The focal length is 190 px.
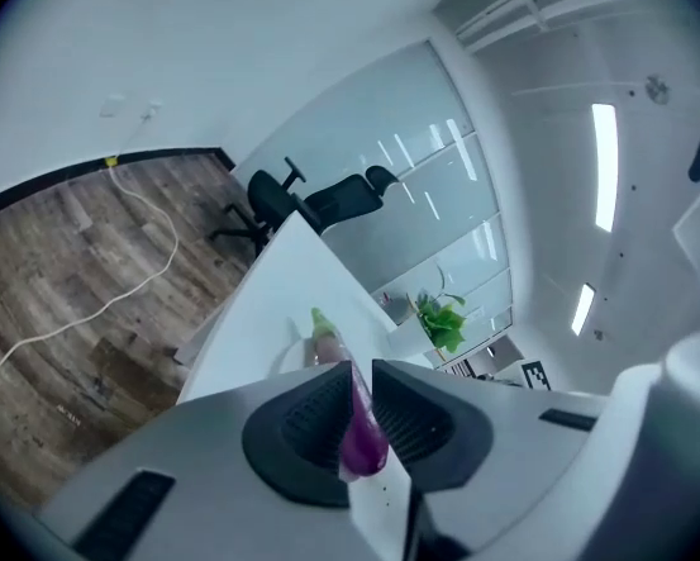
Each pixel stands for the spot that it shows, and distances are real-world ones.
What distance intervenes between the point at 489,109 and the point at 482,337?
4127 mm

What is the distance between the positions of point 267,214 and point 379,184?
0.772m

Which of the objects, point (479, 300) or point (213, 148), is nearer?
point (213, 148)

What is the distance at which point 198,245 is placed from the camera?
3.173ft

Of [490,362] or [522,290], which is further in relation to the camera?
[490,362]

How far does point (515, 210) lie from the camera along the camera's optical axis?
1.993m

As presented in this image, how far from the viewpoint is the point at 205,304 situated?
85.5 cm

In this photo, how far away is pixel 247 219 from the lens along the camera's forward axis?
128.2 cm

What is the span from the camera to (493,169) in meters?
1.693

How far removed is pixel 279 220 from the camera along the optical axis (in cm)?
109.8

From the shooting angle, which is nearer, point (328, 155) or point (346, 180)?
point (346, 180)

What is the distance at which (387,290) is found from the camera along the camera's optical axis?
8.580 feet

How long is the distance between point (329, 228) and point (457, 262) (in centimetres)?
179.4

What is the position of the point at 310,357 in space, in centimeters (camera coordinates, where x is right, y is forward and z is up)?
(-4.4, 20.8, -8.8)

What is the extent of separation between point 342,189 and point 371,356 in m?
1.333

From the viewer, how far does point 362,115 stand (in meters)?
1.414

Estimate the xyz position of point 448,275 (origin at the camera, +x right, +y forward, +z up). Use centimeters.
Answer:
(141.4, 255.0, 6.1)

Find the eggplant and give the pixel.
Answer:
(365, 423)
